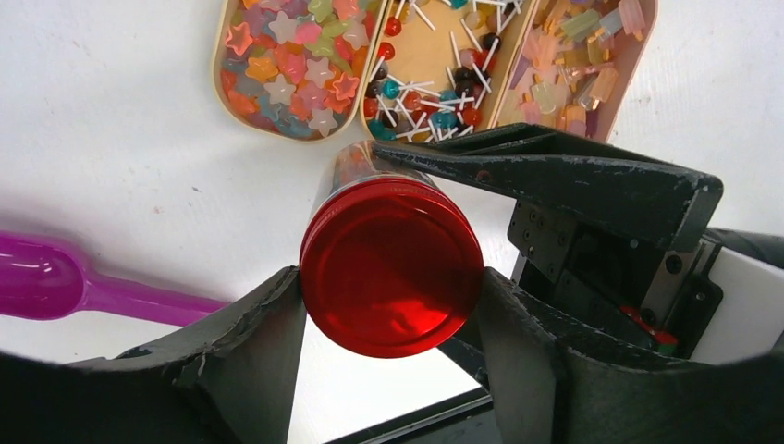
**I want to know how far the magenta scoop @ <53, 286> is from the camera. (in centimeters) Reply in plain English.**
I'd estimate 29.3 cm.

**My fingers vs the magenta scoop @ <53, 286>: how far apart, left to right in centimeters? Reply in plain English.**
From here, 25.3 cm left.

**Hey, is the red lid @ <390, 254> within 0.8 cm of your fingertips right now? Return a boolean.**
False

